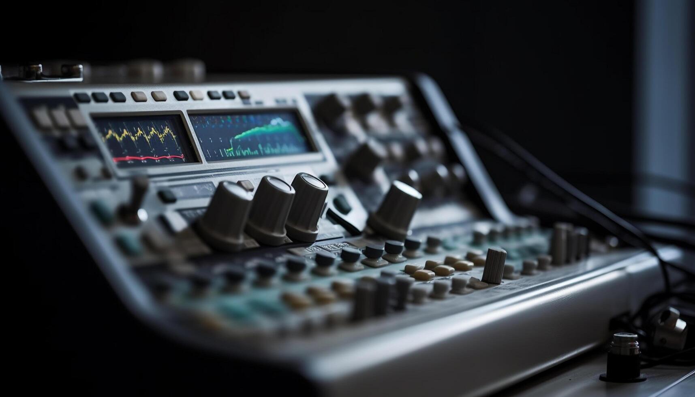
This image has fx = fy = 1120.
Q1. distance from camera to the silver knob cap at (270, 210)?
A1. 0.356 m

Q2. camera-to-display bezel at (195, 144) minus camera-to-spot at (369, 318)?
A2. 0.061 m

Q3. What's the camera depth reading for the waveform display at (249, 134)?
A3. 0.398 m

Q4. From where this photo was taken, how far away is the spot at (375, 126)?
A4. 0.459 m

